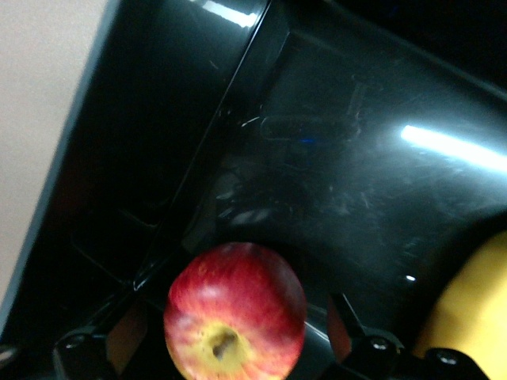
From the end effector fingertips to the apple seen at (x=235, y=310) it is 3.5 centimeters.
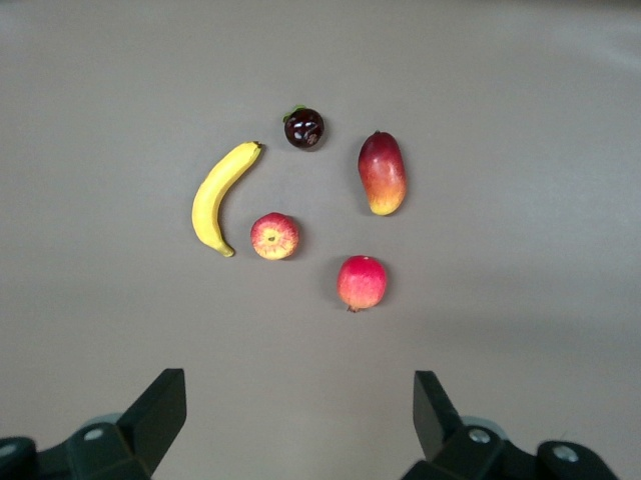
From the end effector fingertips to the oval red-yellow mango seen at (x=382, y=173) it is 44.0 centimeters.
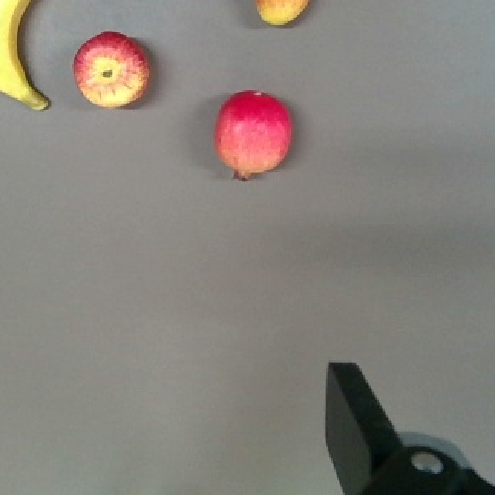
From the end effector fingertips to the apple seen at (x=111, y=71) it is 42.8 centimeters.
